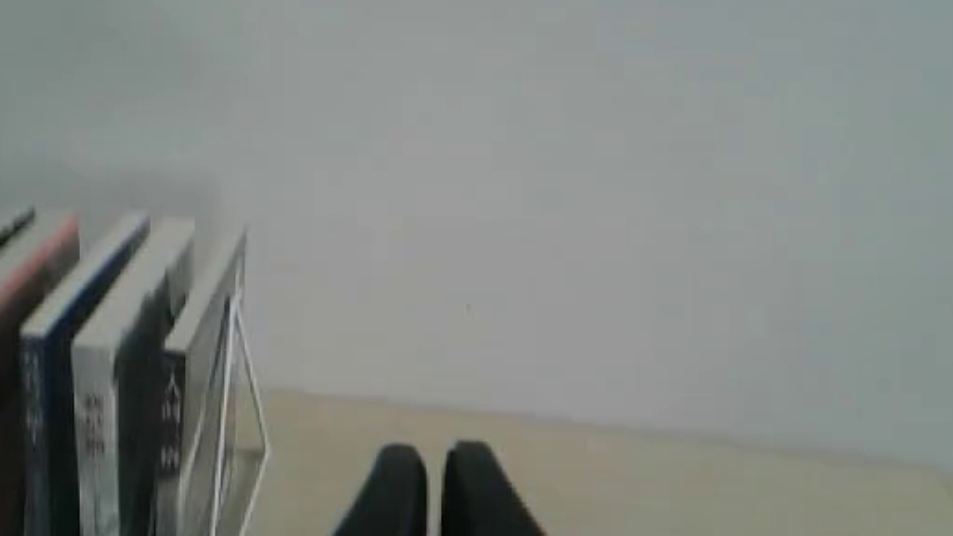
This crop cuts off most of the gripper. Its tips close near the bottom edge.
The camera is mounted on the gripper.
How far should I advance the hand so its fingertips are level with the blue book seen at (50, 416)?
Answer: 10.9 inches
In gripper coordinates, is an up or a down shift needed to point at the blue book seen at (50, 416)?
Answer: down
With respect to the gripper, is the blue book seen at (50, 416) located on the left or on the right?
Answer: left
